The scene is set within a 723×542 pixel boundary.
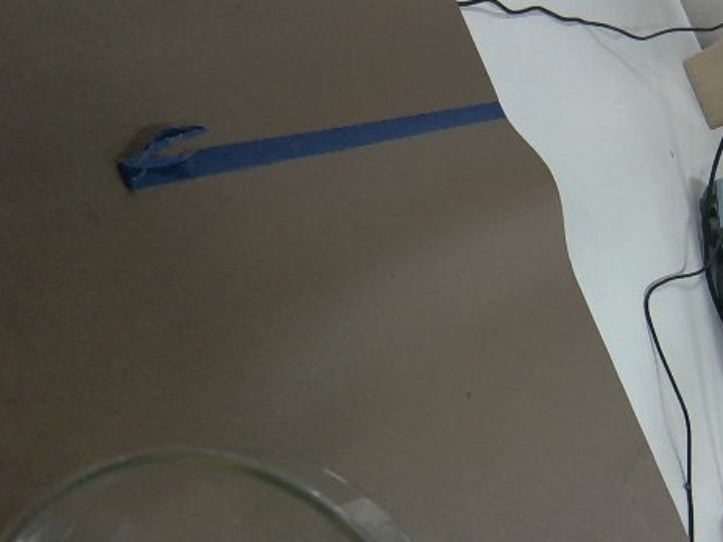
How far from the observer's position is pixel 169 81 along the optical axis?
25.9cm

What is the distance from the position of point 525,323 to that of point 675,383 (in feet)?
1.20

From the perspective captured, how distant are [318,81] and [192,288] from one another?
114 millimetres

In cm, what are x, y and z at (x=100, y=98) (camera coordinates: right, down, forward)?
(-8.3, -5.5, 24.0)

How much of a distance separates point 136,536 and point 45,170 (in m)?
0.11

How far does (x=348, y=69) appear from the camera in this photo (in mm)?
320

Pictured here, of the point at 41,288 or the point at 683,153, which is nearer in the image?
the point at 41,288

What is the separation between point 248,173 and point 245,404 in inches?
3.32

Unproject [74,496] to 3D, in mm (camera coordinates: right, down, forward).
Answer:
(-76, 60, 196)

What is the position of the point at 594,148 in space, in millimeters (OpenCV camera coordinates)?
(219, -115, 674)

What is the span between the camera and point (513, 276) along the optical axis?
0.35 meters

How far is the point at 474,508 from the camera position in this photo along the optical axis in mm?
285

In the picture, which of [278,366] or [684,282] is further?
[684,282]

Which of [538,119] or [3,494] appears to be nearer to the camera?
[3,494]

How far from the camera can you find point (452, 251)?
32.6 centimetres

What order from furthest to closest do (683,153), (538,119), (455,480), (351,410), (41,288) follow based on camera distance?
(683,153), (538,119), (455,480), (351,410), (41,288)

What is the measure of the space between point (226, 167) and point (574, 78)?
0.52m

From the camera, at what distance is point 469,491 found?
28.7 centimetres

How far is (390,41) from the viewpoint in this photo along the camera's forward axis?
344 millimetres

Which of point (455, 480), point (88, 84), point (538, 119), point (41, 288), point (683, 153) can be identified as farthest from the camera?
point (683, 153)

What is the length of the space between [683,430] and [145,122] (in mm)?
547

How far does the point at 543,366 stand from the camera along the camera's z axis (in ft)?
1.12

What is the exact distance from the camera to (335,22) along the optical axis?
1.063 feet
